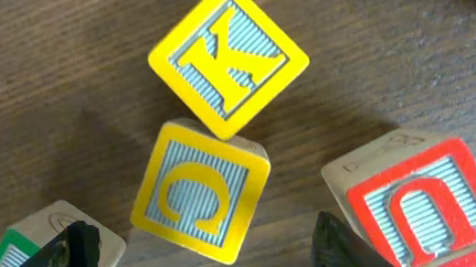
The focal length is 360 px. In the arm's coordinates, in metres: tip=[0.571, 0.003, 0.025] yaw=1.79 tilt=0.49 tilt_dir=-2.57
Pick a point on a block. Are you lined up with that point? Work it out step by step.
Block: at (228, 59)
Going straight down, the gripper lands at: (189, 239)
Error right in the image ~ 0.011 m
Error up in the image ~ 0.048 m
Image right, in the arm's axes = (cos(yaw), sin(yaw)) = (cos(1.79), sin(1.79)) = (-0.217, 0.976)
Image up, in the arm's axes = (-sin(yaw), cos(yaw)) = (-0.976, -0.217)
Move = error right * image right + error up * image up = 0.011 * (-0.217, 0.976) + 0.048 * (-0.976, -0.217) = (-0.049, 0.000) m
Goal = tip + move = (0.571, 0.003) + (-0.049, 0.000) = (0.522, 0.003) m
Length of the move = sqrt((-0.049)**2 + 0.000**2) = 0.049 m
Lined up (within 0.02 m)? 0.049 >= 0.02, so no
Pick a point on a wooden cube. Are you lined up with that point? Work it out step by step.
Wooden cube: at (414, 193)
Going straight down, the gripper lands at: (189, 239)
Error right in the image ~ 0.056 m
Error up in the image ~ 0.015 m
Image right, in the arm's axes = (cos(yaw), sin(yaw)) = (cos(1.79), sin(1.79)) = (-0.217, 0.976)
Image up, in the arm's axes = (-sin(yaw), cos(yaw)) = (-0.976, -0.217)
Move = error right * image right + error up * image up = 0.056 * (-0.217, 0.976) + 0.015 * (-0.976, -0.217) = (-0.027, 0.051) m
Goal = tip + move = (0.571, 0.003) + (-0.027, 0.051) = (0.544, 0.054) m
Length of the move = sqrt((-0.027)**2 + 0.051**2) = 0.058 m
Lined up (within 0.02 m)? 0.058 >= 0.02, so no
